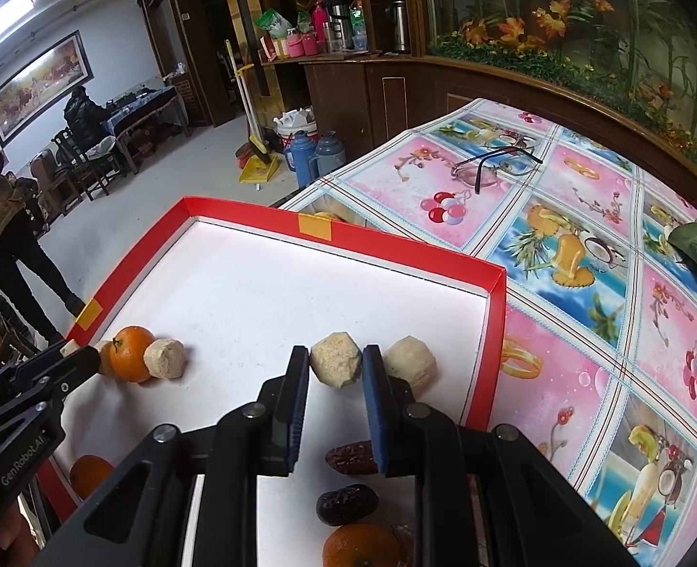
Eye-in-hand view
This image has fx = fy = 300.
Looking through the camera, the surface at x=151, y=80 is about 287.1 cm away.
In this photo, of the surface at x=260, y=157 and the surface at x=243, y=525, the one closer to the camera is the surface at x=243, y=525.
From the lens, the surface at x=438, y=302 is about 17.0 cm away.
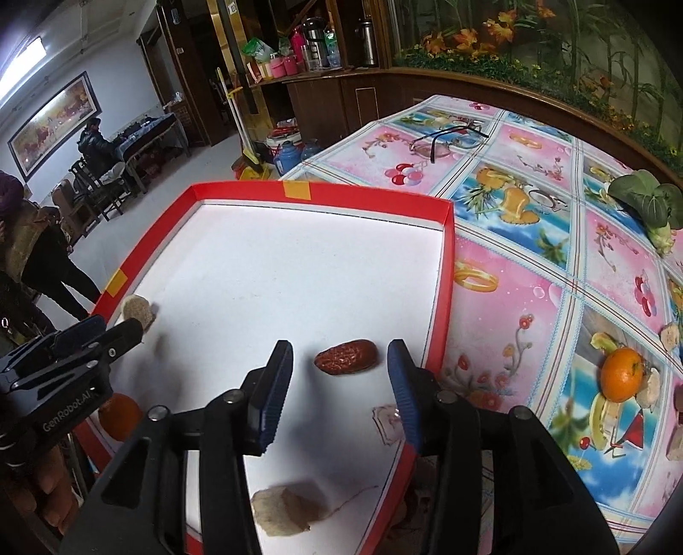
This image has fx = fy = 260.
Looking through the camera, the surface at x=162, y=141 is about 283.8 cm away.
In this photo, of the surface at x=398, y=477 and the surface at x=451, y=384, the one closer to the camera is the surface at x=398, y=477.
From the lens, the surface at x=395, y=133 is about 30.5 cm away.
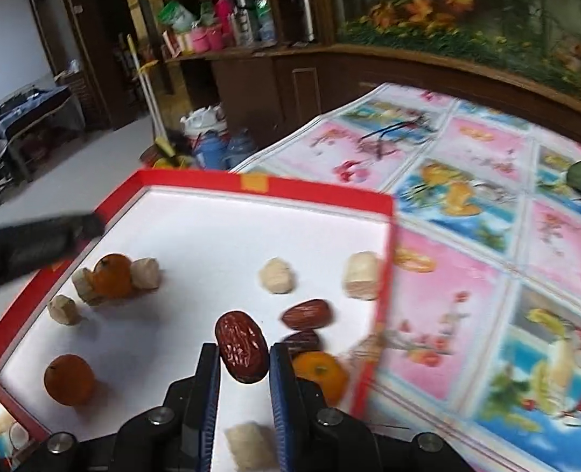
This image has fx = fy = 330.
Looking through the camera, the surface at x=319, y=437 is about 6.7 cm away.
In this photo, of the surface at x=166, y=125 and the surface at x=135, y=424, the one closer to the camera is the surface at x=135, y=424.
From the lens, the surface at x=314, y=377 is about 14.9 cm away.
